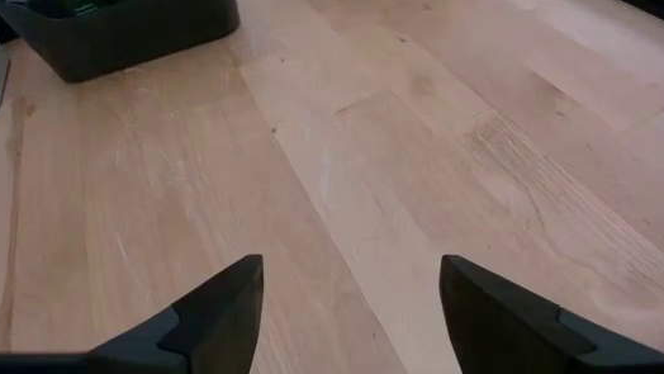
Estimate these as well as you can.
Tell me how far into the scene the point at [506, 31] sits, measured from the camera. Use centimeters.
33.8 cm
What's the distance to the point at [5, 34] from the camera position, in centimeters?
43.4 cm
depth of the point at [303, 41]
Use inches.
14.3 in
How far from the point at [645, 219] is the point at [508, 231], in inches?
2.7 in
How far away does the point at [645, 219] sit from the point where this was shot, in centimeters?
22.0 cm
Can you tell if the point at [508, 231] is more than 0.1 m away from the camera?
yes
